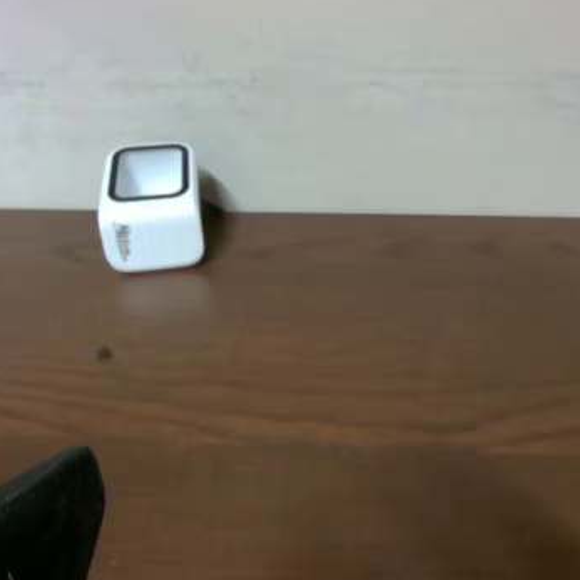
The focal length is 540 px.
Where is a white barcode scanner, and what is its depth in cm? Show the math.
Position in the image: (147, 201)
Endpoints: (97, 213), (198, 202)
Apparent span = √((198 − 97)² + (213 − 202)²) = 102 px
Actual span ≈ 8.6 cm
Distance from the camera = focal length × actual span / apparent span = 540 × 8.6 / 102 = 45.5 cm
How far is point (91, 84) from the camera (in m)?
0.549
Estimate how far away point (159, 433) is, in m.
0.327
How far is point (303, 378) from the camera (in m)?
0.369
